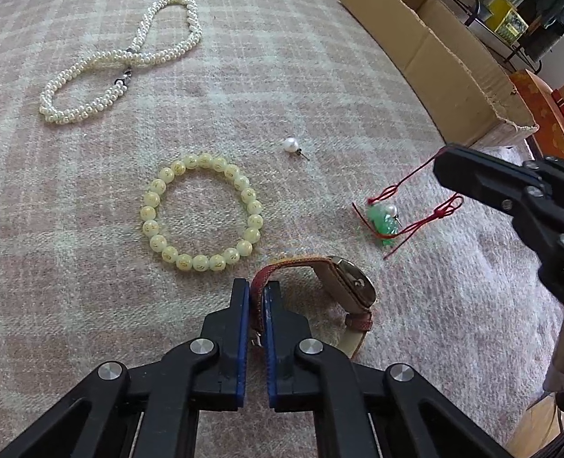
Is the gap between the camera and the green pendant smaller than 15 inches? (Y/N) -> Y
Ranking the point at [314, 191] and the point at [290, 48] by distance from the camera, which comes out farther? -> the point at [290, 48]
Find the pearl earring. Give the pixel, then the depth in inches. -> [291, 146], 6.5 inches
